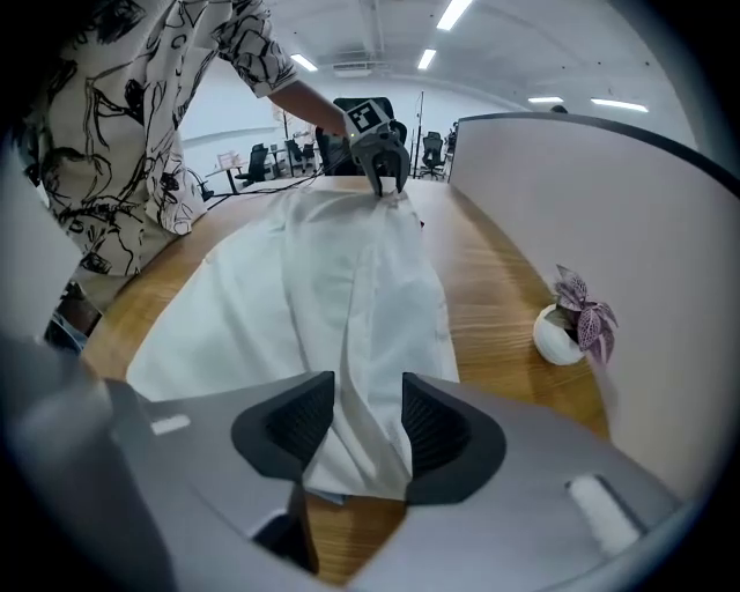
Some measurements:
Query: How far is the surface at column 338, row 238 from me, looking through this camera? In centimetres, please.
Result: 23.4 centimetres
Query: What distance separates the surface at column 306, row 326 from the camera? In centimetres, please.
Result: 13.6 centimetres
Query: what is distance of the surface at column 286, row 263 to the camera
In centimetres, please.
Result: 19.4 centimetres
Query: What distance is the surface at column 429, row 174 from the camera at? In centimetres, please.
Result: 381.7 centimetres
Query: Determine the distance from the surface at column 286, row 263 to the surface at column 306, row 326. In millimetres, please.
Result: 97 millimetres
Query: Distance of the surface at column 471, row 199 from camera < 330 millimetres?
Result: nope
